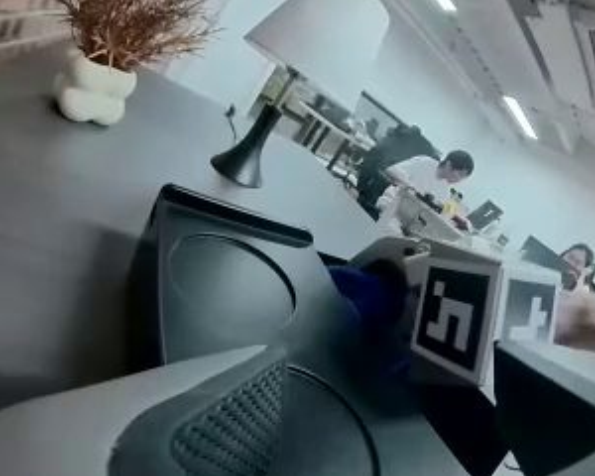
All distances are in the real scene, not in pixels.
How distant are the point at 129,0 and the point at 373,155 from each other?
91.58 inches

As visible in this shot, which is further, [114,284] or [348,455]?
[114,284]

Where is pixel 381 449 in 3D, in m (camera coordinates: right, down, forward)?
(0.035, 0.107, 0.134)

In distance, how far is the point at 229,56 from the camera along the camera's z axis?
3.028 m

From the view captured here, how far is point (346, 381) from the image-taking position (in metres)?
0.166

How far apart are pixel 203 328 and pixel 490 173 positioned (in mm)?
4711

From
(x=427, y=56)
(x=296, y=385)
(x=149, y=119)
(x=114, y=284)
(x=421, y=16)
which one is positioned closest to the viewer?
(x=296, y=385)

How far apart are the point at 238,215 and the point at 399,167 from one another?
202.6 centimetres

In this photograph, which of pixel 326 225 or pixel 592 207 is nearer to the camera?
pixel 326 225

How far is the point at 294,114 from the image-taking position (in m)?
3.655

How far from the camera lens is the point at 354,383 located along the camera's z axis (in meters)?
0.167

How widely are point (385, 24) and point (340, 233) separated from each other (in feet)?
1.250

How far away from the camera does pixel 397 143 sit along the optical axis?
2294 millimetres

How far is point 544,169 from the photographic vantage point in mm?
3280

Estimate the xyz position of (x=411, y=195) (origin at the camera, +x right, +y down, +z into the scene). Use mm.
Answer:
(698, -257, 1747)

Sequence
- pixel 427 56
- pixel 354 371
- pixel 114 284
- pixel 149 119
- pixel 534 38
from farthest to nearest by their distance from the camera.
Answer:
pixel 427 56, pixel 534 38, pixel 149 119, pixel 114 284, pixel 354 371

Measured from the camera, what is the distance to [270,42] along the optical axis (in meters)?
0.366

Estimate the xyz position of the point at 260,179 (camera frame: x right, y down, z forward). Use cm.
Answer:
(-6.8, -10.4, 54.8)

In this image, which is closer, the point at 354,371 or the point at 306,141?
the point at 354,371

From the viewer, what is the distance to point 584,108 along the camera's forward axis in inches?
81.57

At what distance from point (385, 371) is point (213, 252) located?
5.38 inches

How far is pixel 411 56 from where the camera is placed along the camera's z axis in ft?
10.696

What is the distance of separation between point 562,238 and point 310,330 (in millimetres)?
4561
